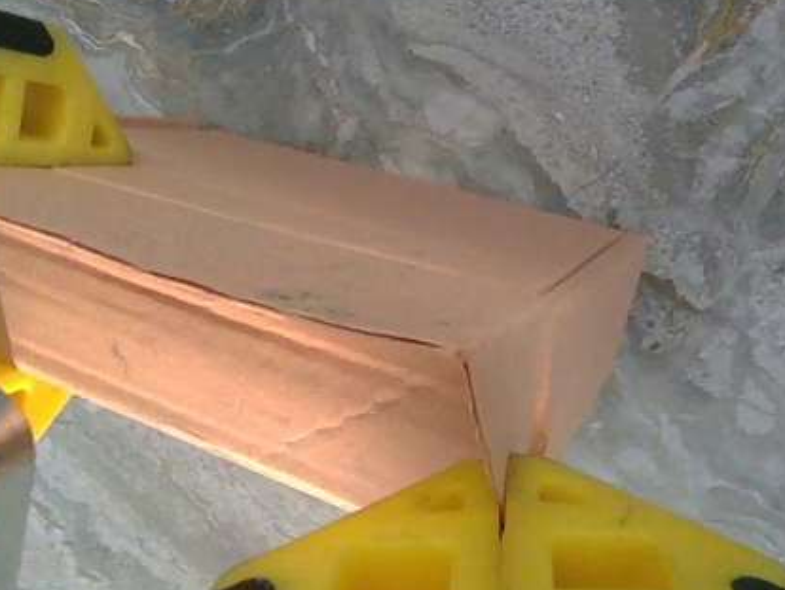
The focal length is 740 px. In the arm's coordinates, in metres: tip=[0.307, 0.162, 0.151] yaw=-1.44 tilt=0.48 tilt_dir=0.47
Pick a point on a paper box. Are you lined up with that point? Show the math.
Paper box: pixel (346, 329)
Spot straight below the gripper: (576, 337)
Error right in the picture ≈ -0.019 m
Error up in the picture ≈ 0.022 m
Picture right, in the arm's axes = (cos(yaw), sin(yaw)) = (cos(-1.44), sin(-1.44)) = (0.130, -0.991)
Picture up, in the arm's axes = (-sin(yaw), cos(yaw)) = (0.991, 0.130)
Move = error right × picture right + error up × picture up = -0.019 × (0.130, -0.991) + 0.022 × (0.991, 0.130) = (0.019, 0.022) m
Goal = tip + move = (0.307, 0.162) + (0.019, 0.022) = (0.326, 0.184) m
Length of the move = √(0.019² + 0.022²) = 0.029 m
Lined up (within 0.02 m)? 0.029 ≥ 0.02, so no
